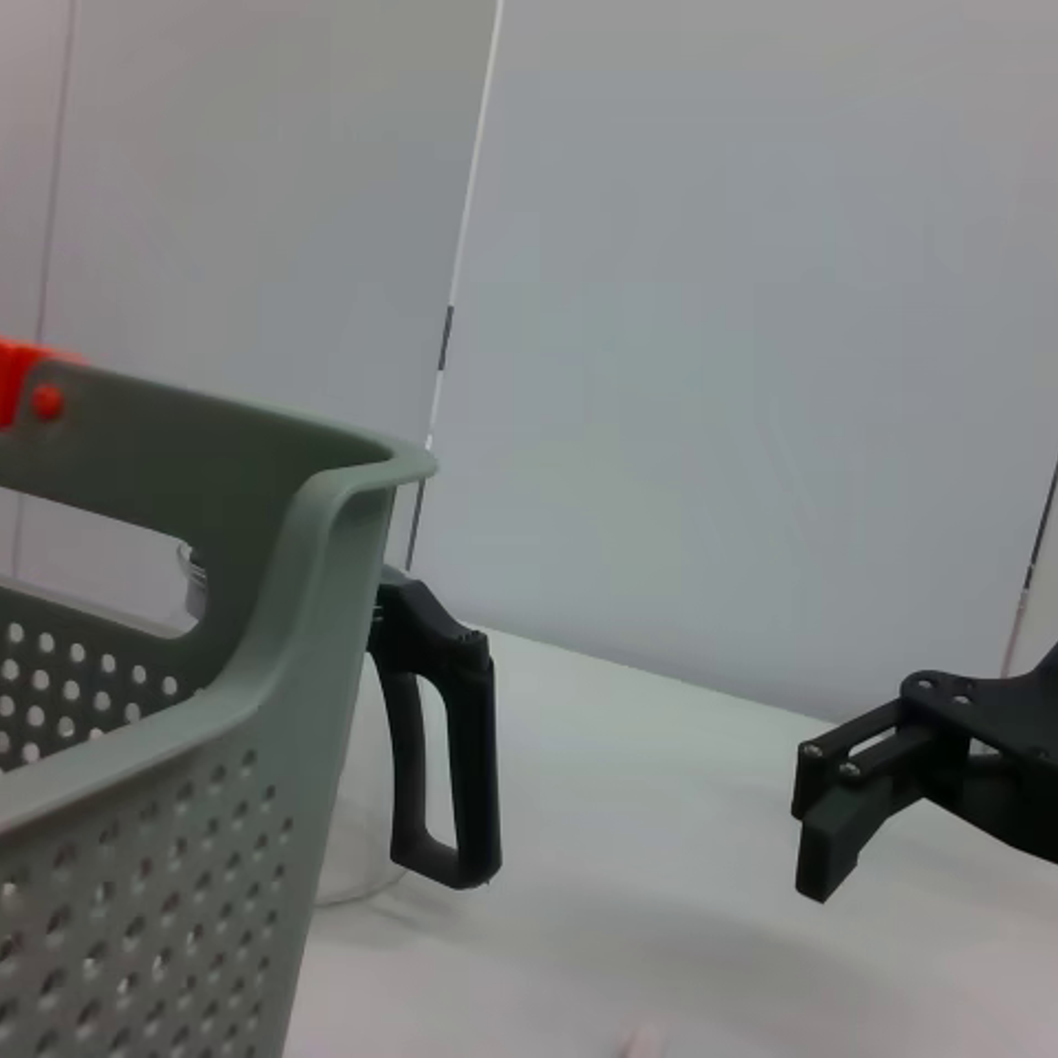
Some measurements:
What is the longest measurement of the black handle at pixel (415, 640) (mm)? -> I'd say 107 mm.
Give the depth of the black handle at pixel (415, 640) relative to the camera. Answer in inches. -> 18 in from the camera.
